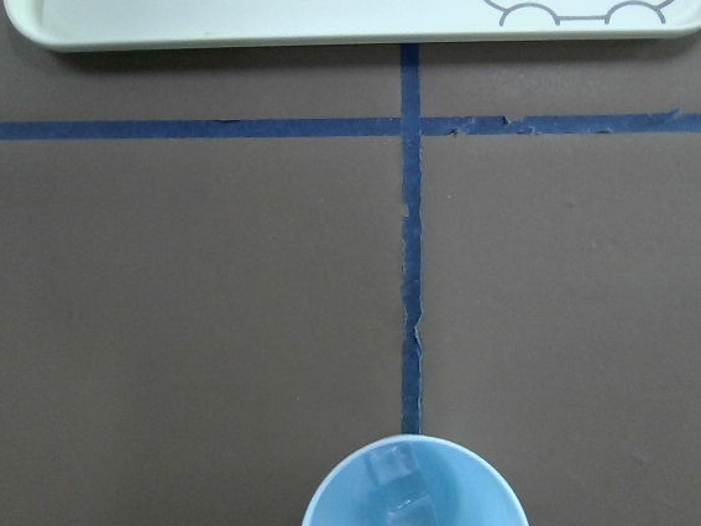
### What is the distance between the camera and the spot at pixel (207, 55) in centimeters? Round it. Write numbers in words.
thirty-one centimetres

### How far does the spot at pixel (308, 457) lie from the point of view of this shot in centimeters? Round it. Write numbers in words.
twenty-seven centimetres

### The spot at pixel (223, 52) is how far from the camera in centimeters? Round it. Write numbers in words.
thirty-one centimetres

### Would you say the spot at pixel (5, 215) sits under 15 centimetres away from the camera? Reply YES or NO.
NO

### Tell me the distance from the viewpoint to the spot at pixel (89, 239). I need it in centimeters. Round it. Write numbers in words.
thirty centimetres

